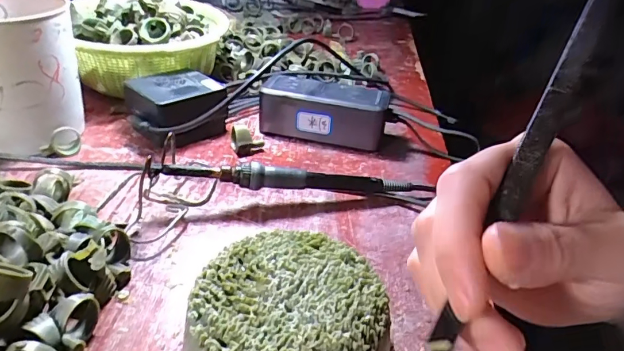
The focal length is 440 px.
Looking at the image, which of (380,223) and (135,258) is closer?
(135,258)

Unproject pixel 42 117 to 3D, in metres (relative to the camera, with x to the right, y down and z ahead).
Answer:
(-0.235, -0.051, 0.384)

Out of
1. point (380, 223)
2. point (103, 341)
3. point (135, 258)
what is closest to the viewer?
point (103, 341)

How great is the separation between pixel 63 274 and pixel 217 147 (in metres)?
0.213

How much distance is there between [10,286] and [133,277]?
0.083 meters

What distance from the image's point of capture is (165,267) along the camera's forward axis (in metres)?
0.297

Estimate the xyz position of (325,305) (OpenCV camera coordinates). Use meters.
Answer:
(0.007, 0.064, 0.218)

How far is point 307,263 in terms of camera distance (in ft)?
0.792

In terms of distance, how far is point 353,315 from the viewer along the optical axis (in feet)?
0.701

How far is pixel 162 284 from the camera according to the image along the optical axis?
0.927 feet

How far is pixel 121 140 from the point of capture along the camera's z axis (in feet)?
1.431

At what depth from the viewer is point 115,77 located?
470 millimetres

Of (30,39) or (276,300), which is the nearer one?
(276,300)

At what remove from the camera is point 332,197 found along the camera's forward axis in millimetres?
380

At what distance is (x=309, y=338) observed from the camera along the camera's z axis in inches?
7.96

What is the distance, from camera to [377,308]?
0.221m

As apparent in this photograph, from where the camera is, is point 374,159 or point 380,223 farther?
point 374,159

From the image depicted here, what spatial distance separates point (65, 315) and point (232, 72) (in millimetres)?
409

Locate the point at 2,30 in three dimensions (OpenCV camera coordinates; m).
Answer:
(-0.238, -0.111, 0.340)

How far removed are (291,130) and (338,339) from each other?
288 mm

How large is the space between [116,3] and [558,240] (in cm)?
55.6

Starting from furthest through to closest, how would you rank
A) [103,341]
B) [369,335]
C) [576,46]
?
1. [103,341]
2. [369,335]
3. [576,46]

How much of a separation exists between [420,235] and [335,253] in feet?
0.344
